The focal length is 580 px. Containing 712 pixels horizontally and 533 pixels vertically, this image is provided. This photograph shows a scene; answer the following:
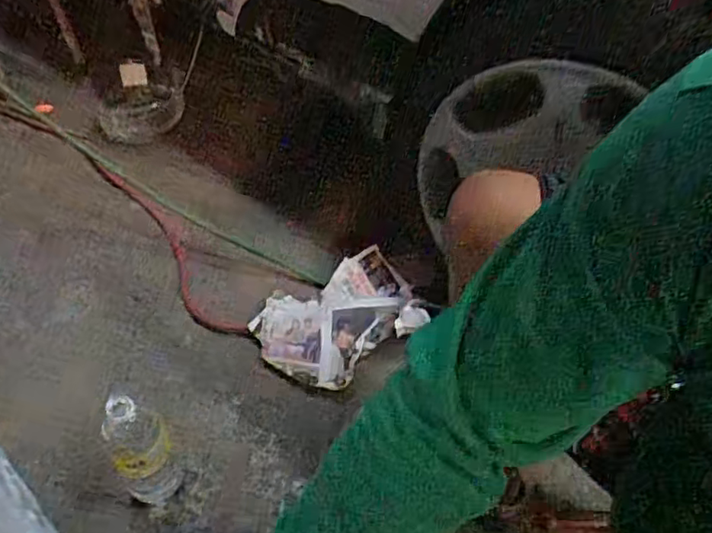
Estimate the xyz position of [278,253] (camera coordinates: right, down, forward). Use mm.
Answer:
(-155, -27, 1173)

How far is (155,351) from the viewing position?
1.056m

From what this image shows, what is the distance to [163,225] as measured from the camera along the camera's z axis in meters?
1.182

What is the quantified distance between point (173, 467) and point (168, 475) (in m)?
0.014

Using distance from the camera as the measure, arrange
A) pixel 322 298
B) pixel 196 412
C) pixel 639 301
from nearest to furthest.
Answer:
pixel 639 301 → pixel 196 412 → pixel 322 298

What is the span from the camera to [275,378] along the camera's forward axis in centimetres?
101.4

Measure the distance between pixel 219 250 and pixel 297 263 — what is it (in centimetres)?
15.8

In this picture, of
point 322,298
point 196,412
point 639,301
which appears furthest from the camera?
point 322,298

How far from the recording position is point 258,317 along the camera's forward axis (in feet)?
3.577

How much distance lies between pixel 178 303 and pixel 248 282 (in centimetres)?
14.1

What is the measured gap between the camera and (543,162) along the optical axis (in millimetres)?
863

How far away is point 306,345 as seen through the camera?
3.506 ft

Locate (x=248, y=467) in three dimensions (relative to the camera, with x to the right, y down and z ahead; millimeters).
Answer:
(-170, 320, 929)

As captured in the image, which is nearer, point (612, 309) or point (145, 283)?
point (612, 309)

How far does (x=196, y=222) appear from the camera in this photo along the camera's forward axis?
3.815 ft

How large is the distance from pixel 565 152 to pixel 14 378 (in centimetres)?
96.3

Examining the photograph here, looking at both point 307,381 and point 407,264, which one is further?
point 407,264

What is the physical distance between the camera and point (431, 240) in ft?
3.760

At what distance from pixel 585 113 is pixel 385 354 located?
1.658ft

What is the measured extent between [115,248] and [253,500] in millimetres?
577

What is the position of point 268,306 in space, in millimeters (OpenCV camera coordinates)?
(-165, 76, 1103)

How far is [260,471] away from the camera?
92.7 centimetres
